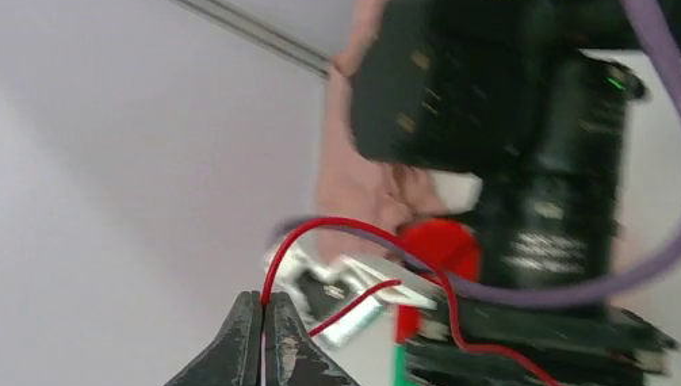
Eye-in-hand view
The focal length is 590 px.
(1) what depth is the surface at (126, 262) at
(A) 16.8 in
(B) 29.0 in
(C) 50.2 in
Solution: B
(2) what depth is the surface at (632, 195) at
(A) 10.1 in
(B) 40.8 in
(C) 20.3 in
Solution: C
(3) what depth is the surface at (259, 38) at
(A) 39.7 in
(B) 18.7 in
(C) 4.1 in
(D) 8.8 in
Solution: A
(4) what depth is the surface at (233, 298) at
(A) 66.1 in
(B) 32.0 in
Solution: B
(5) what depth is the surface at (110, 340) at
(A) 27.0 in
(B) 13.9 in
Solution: A
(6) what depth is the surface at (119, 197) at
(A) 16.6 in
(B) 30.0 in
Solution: B
